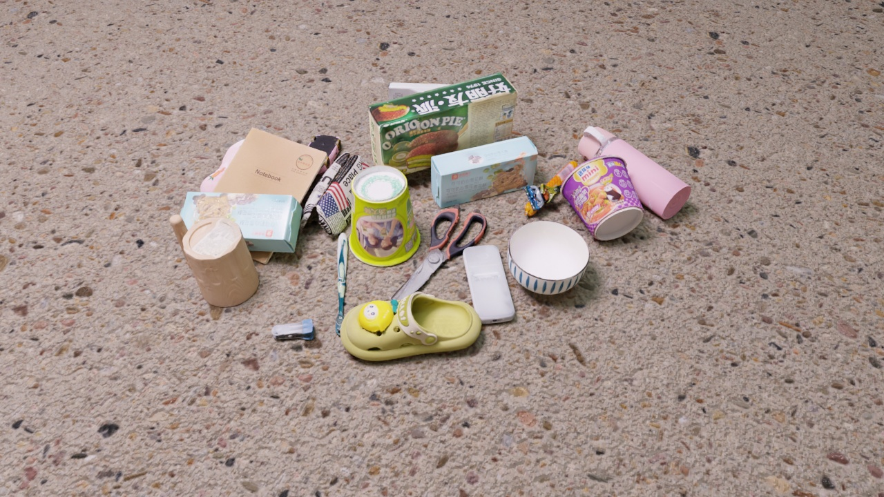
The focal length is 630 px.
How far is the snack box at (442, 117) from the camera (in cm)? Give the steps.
Opposite edges: (369, 132), (514, 116)
Physical size across the line of sight ≈ 23.8 cm
Size in the image = √((514 − 369)² + (132 − 116)²) = 146 px
Distance from the camera = focal length × physical size / size in the image = 630 × 23.8 / 146 = 102.7 cm
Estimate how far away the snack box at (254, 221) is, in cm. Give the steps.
Opposite edges: (179, 214), (300, 218)
Physical size across the line of sight ≈ 18.2 cm
Size in the image = √((300 − 179)² + (218 − 214)²) = 121 px
Distance from the camera = focal length × physical size / size in the image = 630 × 18.2 / 121 = 94.8 cm
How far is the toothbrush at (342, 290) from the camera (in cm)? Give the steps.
Opposite edges: (342, 233), (340, 333)
Physical size across the line of sight ≈ 14.7 cm
Size in the image = √((342 − 340)² + (333 − 233)²) = 100 px
Distance from the camera = focal length × physical size / size in the image = 630 × 14.7 / 100 = 92.6 cm
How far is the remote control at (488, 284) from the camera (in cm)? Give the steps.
Opposite edges: (478, 245), (497, 323)
Physical size across the line of sight ≈ 11.7 cm
Size in the image = √((497 − 478)² + (323 − 245)²) = 80 px
Distance from the camera = focal length × physical size / size in the image = 630 × 11.7 / 80 = 92.1 cm
